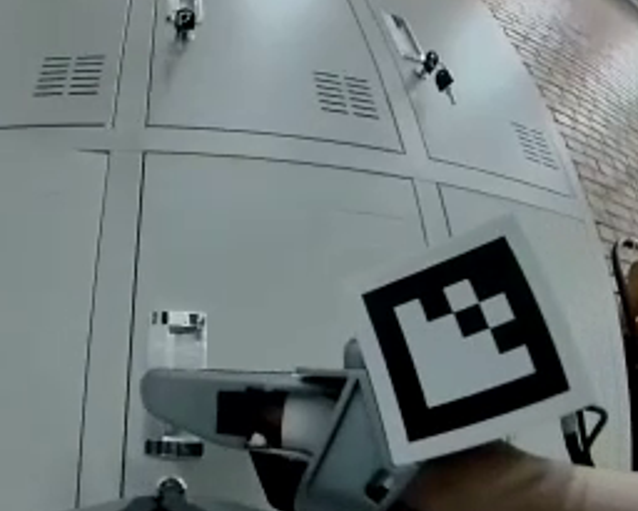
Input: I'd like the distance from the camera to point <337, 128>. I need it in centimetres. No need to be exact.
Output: 40 centimetres
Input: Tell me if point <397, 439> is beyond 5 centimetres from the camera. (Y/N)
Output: Y
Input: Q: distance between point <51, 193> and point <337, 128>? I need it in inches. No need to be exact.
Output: 11 inches
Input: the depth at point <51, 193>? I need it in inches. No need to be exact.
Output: 10 inches
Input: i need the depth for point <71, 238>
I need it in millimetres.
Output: 248 millimetres
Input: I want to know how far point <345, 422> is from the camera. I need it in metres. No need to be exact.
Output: 0.12 metres
